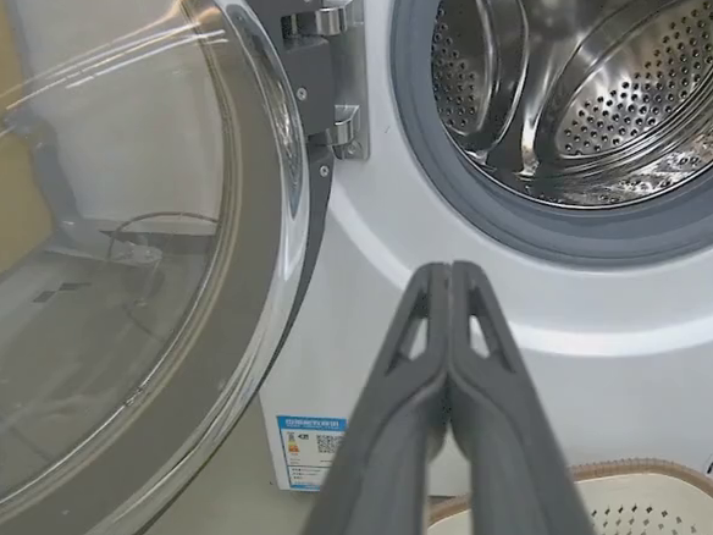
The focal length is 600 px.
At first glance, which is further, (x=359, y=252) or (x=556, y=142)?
(x=556, y=142)

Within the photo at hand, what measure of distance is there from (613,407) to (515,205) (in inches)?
8.39

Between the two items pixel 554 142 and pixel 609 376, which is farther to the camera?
pixel 554 142

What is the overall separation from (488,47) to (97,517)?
65.7 centimetres

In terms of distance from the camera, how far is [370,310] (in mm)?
511

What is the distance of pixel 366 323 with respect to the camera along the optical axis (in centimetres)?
51.8

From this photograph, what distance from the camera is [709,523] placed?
0.46m

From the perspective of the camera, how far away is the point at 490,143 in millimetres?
818

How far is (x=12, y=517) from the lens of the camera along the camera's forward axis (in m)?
0.31

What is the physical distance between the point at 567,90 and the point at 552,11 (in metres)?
0.10

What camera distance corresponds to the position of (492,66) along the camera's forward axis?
75.1 centimetres

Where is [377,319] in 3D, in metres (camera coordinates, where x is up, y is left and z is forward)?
(-0.045, -0.018, 0.512)

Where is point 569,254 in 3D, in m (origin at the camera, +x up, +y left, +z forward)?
(0.009, -0.174, 0.472)

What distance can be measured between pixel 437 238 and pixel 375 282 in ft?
0.21

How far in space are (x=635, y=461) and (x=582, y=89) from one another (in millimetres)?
476

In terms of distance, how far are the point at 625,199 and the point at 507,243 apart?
117 millimetres

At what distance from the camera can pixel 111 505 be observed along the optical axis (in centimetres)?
30.6

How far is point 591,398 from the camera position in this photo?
520mm

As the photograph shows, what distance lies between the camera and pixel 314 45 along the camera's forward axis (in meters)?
0.37

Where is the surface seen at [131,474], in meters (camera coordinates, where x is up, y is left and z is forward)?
(-0.102, 0.109, 0.315)

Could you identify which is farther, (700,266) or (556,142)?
(556,142)
